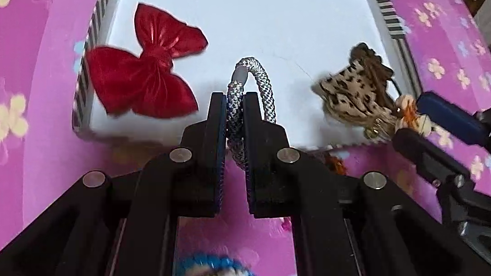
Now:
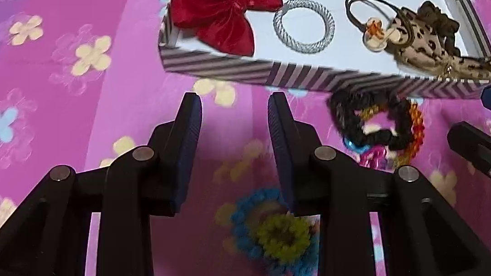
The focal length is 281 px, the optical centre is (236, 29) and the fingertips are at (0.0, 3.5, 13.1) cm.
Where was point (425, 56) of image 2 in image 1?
[356, 110]
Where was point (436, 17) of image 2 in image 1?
[370, 61]
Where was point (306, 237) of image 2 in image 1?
out of view
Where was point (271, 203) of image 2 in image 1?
[201, 266]
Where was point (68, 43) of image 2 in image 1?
out of view
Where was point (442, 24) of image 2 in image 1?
[375, 71]
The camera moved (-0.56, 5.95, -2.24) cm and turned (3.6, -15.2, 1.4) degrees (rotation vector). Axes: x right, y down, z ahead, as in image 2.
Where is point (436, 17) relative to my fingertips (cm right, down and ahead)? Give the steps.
Same point in image 1: (370, 61)
Lens distortion: too large to triangulate
Depth by eye: about 24.4 cm
Right of the camera: about 21.5 cm
Down from the camera: about -1.3 cm
From the fingertips = (right, down, depth) - fingertips = (21.5, -1.3, 24.4) - (0.0, 3.5, 13.1) = (21.5, -4.8, 11.3) cm
Would closing now pinch that exact spot? no
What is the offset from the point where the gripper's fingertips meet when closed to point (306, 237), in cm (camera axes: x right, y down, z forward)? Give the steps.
Same point in image 1: out of view, so can't triangulate
Depth by eye: about 12.3 cm
Right of the camera: about 4.0 cm
Down from the camera: about 11.8 cm
From the fingertips = (right, down, depth) - fingertips = (4.0, 11.8, 12.3) - (0.0, 3.5, 13.1) = (4.0, 8.3, -0.8) cm
Would closing now pinch that exact spot? no
